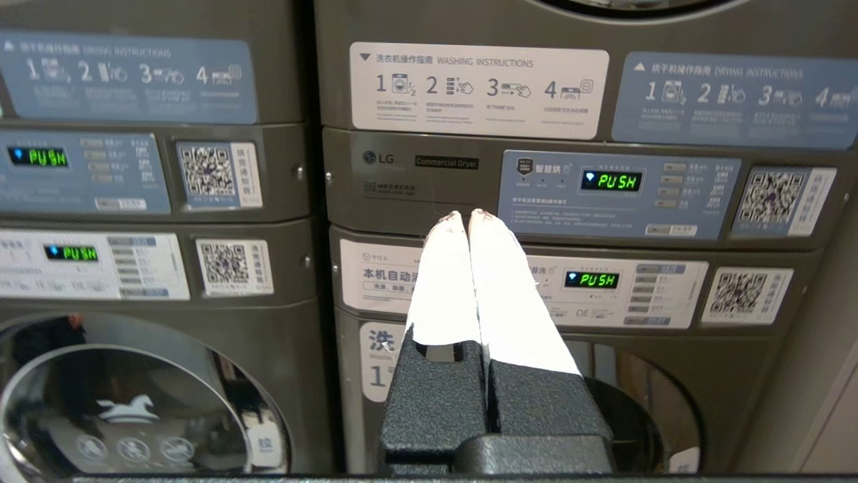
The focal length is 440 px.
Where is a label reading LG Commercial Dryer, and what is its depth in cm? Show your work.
Position in the image: (460, 89)
Endpoints: (351, 86), (602, 95)
Size in the image = √((602 − 351)² + (95 − 86)²) = 251 px
Actual size ≈ 28.3 cm
Depth = focal length × actual size / size in the image = 440 × 28.3 / 251 = 49.6 cm
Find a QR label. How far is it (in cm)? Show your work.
Position in the image: (749, 289)
Endpoints: (709, 294), (783, 297)
Size in the image = √((783 − 709)² + (297 − 294)²) = 74 px
Actual size ≈ 10.3 cm
Depth = focal length × actual size / size in the image = 440 × 10.3 / 74 = 61.2 cm
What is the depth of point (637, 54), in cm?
46.3
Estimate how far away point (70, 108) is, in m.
0.524
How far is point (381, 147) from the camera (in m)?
0.527
